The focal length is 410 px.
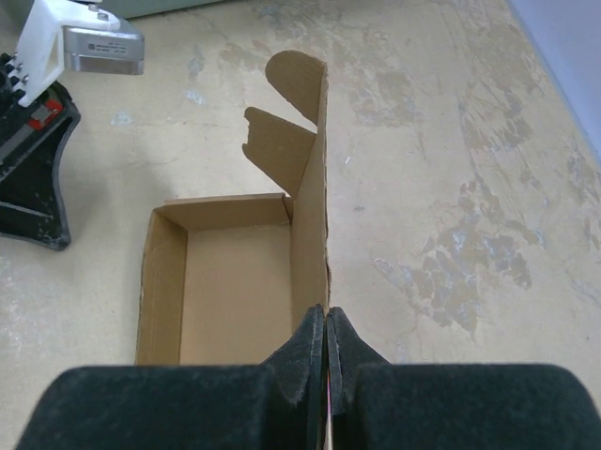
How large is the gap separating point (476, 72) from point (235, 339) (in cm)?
42.5

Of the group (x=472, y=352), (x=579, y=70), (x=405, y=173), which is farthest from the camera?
(x=579, y=70)

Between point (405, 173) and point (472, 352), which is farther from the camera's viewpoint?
point (405, 173)

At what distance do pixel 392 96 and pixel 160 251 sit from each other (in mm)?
301

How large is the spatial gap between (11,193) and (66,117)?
7.0 centimetres

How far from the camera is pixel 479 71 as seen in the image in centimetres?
49.5

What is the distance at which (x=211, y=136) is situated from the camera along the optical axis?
0.39 m

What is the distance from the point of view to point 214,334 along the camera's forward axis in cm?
31.9

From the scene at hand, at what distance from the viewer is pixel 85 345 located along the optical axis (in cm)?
31.2

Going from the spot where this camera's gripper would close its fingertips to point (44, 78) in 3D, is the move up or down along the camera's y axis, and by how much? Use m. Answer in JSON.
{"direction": "up", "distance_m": 0.108}

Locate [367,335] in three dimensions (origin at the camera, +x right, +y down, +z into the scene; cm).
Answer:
(5.9, 9.7, 35.3)

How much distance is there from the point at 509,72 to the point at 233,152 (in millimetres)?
374

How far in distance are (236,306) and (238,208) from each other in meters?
0.08

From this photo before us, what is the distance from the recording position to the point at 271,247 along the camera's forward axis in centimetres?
34.4

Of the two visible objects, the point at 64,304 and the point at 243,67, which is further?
the point at 243,67

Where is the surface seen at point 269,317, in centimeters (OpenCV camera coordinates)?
(-2.4, 7.3, 32.5)

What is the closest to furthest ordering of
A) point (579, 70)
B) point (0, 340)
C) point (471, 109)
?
point (0, 340), point (471, 109), point (579, 70)

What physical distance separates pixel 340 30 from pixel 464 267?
0.991 feet

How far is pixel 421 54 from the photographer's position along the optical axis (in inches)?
19.05

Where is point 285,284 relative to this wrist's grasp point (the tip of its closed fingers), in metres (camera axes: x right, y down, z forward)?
(-0.022, 0.020, 0.187)

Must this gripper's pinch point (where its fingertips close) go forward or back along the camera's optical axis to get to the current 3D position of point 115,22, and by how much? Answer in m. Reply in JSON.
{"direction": "forward", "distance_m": 0.091}

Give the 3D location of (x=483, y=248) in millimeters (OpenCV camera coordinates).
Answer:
(188, 25, 406)

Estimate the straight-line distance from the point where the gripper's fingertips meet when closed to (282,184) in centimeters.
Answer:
15.7

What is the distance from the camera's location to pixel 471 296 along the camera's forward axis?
0.38 meters

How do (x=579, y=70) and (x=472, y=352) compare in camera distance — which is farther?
(x=579, y=70)

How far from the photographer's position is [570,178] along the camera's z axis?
1.521ft

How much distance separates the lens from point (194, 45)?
42.4cm
